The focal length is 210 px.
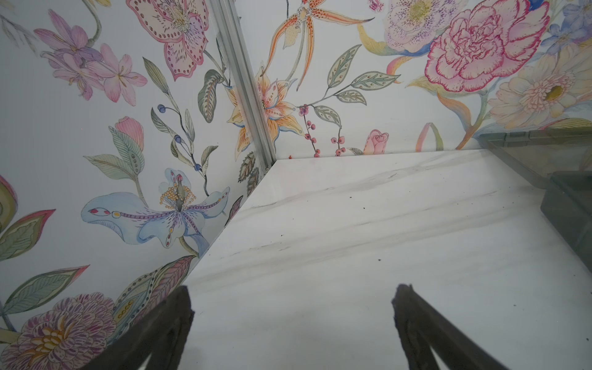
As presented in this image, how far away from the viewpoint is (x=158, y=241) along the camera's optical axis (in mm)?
318

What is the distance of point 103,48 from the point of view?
256 millimetres

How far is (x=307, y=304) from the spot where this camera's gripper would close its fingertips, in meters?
0.15

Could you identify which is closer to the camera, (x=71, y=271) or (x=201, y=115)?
(x=71, y=271)

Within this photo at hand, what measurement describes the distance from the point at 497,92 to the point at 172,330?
1.783 ft

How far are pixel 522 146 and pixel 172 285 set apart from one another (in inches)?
24.45

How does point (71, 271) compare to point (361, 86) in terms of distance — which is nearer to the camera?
point (71, 271)

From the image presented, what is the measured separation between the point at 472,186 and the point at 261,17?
1.547ft

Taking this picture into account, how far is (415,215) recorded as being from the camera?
0.28 m

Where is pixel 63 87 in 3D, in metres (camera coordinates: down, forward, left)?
(-0.094, 0.224, 0.248)

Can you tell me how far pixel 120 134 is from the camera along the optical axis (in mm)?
273

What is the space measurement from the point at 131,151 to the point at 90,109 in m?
0.06

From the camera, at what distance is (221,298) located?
9.82 inches

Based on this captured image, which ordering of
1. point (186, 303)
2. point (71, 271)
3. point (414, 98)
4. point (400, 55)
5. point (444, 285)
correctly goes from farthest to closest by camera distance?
point (414, 98) > point (400, 55) > point (71, 271) > point (444, 285) > point (186, 303)

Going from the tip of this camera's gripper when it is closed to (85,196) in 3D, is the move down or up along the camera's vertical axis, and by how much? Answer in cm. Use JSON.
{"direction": "up", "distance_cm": 3.2}

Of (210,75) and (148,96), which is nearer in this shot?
(148,96)

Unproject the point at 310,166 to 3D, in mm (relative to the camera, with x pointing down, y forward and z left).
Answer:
(-28, 468, -41)

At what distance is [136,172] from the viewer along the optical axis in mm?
291

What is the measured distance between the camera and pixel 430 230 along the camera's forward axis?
0.851 ft

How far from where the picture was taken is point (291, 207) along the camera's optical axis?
1.189 feet

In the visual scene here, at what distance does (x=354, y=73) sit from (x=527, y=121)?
320mm

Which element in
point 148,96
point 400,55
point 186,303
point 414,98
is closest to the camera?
point 186,303

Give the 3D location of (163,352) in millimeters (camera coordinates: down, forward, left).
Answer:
(62, 80, 50)

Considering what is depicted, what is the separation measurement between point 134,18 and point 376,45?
393 millimetres

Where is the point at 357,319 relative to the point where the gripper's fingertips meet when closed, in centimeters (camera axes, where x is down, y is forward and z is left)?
(7.4, 10.4, -6.3)

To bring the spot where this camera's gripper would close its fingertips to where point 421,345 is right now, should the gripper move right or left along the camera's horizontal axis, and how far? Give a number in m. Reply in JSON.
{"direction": "right", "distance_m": 0.050}

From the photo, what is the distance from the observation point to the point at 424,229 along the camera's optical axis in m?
0.26
